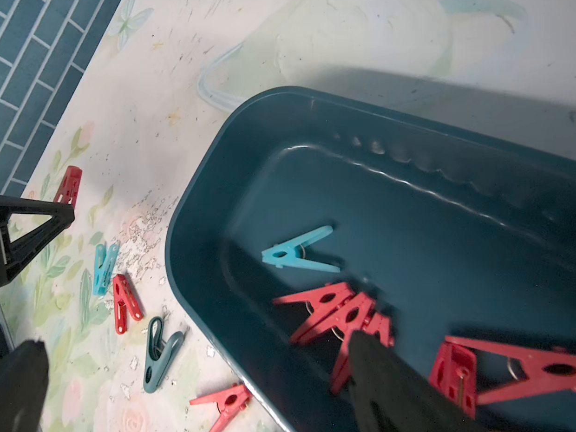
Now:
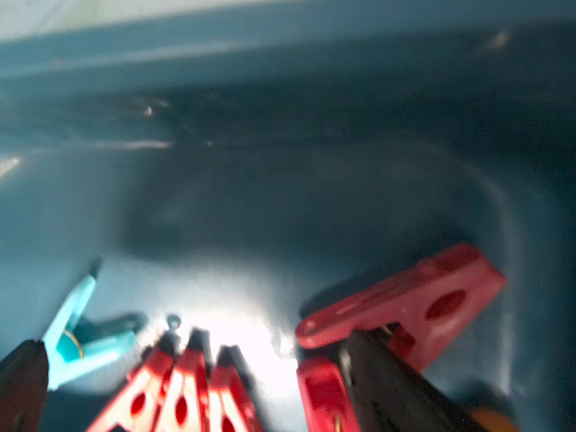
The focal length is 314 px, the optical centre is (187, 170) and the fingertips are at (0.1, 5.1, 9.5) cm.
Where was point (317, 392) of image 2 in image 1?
[456, 355]
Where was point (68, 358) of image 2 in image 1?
[298, 256]
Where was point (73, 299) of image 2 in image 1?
[314, 233]
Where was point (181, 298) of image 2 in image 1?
[377, 268]
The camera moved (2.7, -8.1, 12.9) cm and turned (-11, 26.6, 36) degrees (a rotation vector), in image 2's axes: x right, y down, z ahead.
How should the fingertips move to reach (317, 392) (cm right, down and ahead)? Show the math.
In image 1: (456, 355)
Lens distortion: small
Corrected for the turn = (456, 355) rotated by (11, -26.6, -36) degrees = (288, 151)
Shift in y = 151 - 392 = -241 px
Pixels from centre = 151 - 170 = -19 px
Depth = (focal length * move down - pixels from centre * move ahead) / shift = (314 * (-8.1) - (-19) * 12.9) / (-241) = (-2543.4 - (-245.1)) / (-241) = -2298.3 / (-241) = 9.5 cm
Right of the camera: about 3.9 cm
Down from the camera: about 6.3 cm
Offset = (right, down, depth) - fingertips = (3.9, 6.3, 9.5) - (0.1, 5.1, 9.5) = (3.8, 1.2, 0.0) cm
Between the fingers? maybe
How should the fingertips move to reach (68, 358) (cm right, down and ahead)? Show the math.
In image 1: (298, 256)
Lens distortion: small
Corrected for the turn = (298, 256) rotated by (11, -26.6, -36) degrees = (164, 161)
Shift in y = 161 - 358 = -197 px
Pixels from centre = 161 - 170 = -9 px
Depth = (focal length * move down - pixels from centre * move ahead) / shift = (314 * (-8.1) - (-9) * 12.9) / (-197) = (-2543.4 - (-116.1)) / (-197) = -2427.3 / (-197) = 12.3 cm
Right of the camera: about -4.7 cm
Down from the camera: about 6.9 cm
Offset = (right, down, depth) - fingertips = (-4.7, 6.9, 12.3) - (0.1, 5.1, 9.5) = (-4.8, 1.8, 2.8) cm
Between the fingers? no
